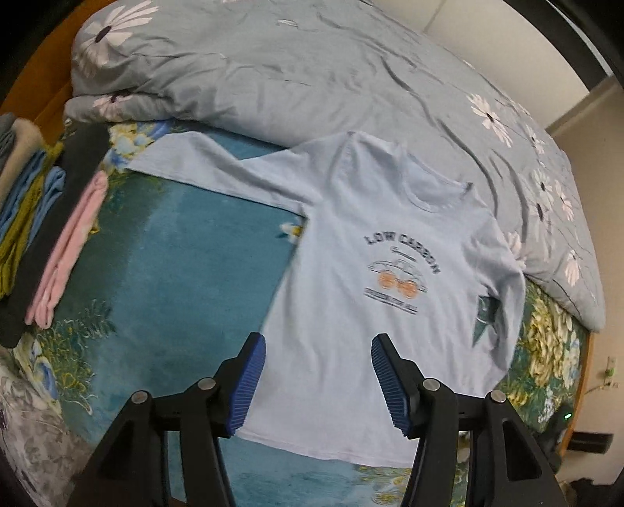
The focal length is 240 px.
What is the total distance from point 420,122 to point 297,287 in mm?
393

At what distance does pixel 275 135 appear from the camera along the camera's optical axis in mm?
344

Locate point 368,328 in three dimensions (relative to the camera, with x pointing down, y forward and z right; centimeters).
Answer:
(8.1, 32.3, 7.6)

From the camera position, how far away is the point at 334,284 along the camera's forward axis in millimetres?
329

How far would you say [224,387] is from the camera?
0.074 meters

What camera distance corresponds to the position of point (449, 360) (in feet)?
1.088

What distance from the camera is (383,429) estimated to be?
0.287 metres

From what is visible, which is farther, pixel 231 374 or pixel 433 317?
pixel 433 317

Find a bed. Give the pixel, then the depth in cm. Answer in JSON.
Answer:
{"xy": [175, 242], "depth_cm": 30.2}

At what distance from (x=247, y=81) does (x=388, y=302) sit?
43.4 centimetres

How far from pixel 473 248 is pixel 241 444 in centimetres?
50.2

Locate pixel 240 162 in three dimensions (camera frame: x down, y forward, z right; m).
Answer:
(-0.170, 0.339, -0.116)

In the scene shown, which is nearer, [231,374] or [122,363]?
[231,374]

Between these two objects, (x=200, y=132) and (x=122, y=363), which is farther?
(x=200, y=132)

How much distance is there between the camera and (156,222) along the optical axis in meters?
0.300

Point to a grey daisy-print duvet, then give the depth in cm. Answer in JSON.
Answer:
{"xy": [312, 78], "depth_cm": 35.2}

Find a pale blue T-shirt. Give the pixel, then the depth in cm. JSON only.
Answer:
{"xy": [374, 281], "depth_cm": 33.9}

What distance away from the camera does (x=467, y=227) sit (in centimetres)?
38.4

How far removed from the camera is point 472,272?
37.1cm

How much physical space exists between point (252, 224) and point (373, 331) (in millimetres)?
228
